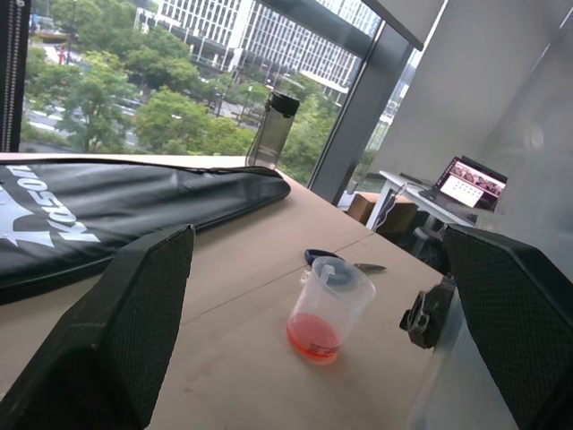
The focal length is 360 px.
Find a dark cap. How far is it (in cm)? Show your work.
Position in the image: (283, 103)
Edges: (270, 99), (296, 109)
Span in the image = sqrt((296 - 270)**2 + (109 - 99)**2) = 28 px
Real span ~ 6.1 cm
Depth = focal length * real span / span in the image = 360 * 6.1 / 28 = 78.4 cm
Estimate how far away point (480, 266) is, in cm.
8.6
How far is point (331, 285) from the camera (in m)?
0.387
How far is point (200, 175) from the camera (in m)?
0.613
